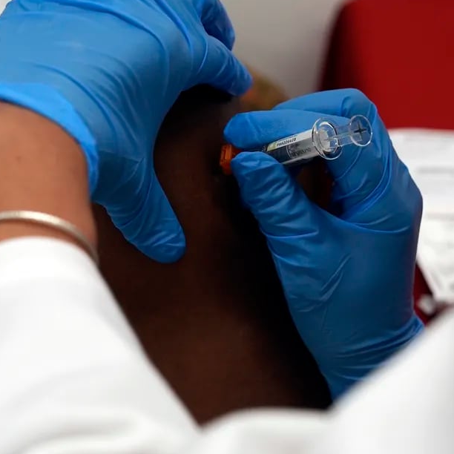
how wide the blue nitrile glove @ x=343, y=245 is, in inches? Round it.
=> Best guess: 3 inches.
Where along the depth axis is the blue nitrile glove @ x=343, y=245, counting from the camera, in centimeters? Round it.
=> 51 centimeters.
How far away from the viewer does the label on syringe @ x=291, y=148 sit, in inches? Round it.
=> It's about 19 inches away.
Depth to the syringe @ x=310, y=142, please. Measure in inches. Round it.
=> Somewhere near 19 inches.
